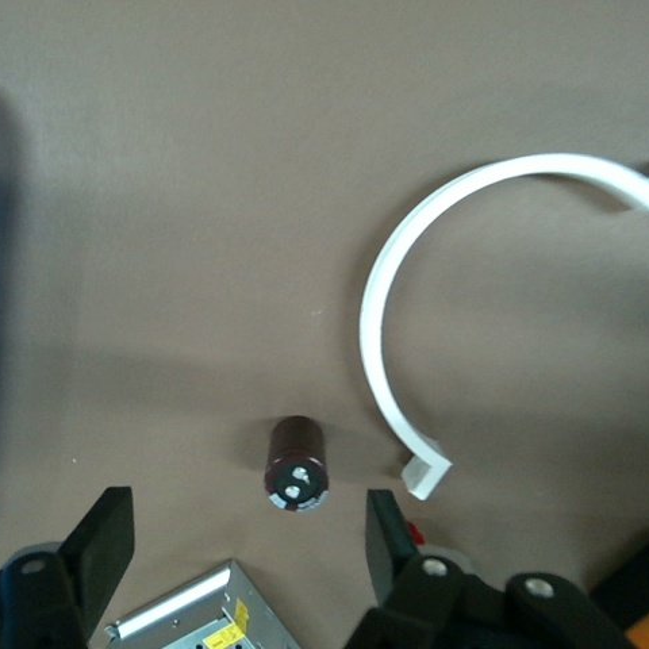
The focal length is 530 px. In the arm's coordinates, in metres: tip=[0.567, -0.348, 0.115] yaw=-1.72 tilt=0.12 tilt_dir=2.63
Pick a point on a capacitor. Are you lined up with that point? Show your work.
Capacitor: at (296, 473)
Where the gripper would land: (271, 401)
Error right in the picture ≈ 0.014 m
Error up in the picture ≈ -0.019 m
Picture right, in the arm's axes = (cos(yaw), sin(yaw)) = (cos(-1.72), sin(-1.72)) = (-0.149, -0.989)
Picture up, in the arm's axes = (-sin(yaw), cos(yaw)) = (0.989, -0.149)
Move = error right · picture right + error up · picture up = 0.014 · (-0.149, -0.989) + (-0.019) · (0.989, -0.149) = (-0.021, -0.011) m
Target = tip + move = (0.567, -0.348) + (-0.021, -0.011) = (0.546, -0.359) m
Distance to move = √((-0.021)² + (-0.011)²) = 0.024 m
Lined up (within 0.02 m)? 0.024 ≥ 0.02, so no
